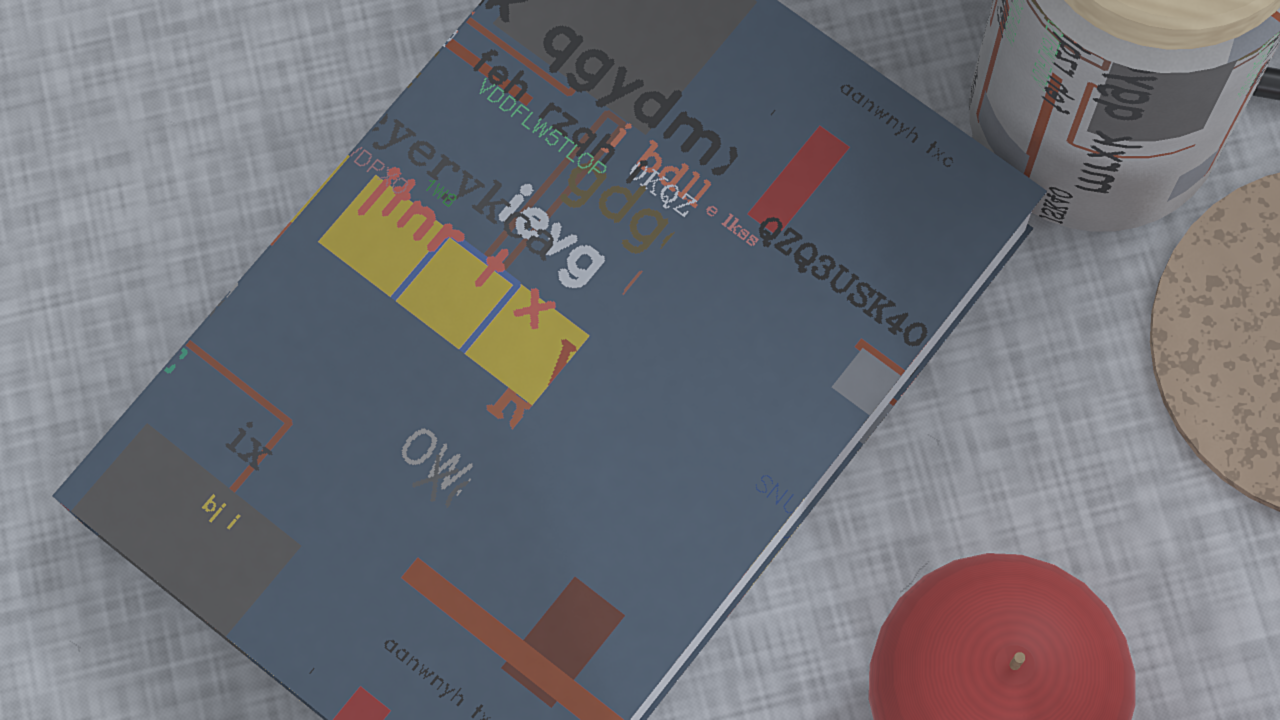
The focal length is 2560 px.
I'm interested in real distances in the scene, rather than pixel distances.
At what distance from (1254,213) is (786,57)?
0.13 meters

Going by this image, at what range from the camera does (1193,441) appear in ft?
2.22

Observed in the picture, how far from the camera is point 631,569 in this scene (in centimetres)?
64.3

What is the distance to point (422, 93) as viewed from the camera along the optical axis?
2.235 ft

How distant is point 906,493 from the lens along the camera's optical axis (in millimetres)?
678

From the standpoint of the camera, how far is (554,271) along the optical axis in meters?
0.67

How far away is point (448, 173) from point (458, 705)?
0.462ft

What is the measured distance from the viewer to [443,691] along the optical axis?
63.6 cm

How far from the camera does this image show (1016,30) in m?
0.62

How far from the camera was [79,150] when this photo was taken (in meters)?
0.71

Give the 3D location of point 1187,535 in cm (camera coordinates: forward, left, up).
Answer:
(67.3, -14.4, -4.6)

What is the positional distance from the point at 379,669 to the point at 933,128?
0.662ft

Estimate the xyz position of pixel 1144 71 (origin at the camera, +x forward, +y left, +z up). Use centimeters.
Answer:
(58.6, -11.6, 6.6)

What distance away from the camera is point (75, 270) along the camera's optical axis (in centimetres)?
70.2

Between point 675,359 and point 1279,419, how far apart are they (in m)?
0.16

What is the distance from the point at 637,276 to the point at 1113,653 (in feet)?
0.51

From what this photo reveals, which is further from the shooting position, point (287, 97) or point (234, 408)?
point (287, 97)

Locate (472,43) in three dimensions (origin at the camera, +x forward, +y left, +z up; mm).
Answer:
(685, 45, 85)

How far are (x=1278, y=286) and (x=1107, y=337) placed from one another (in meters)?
0.05
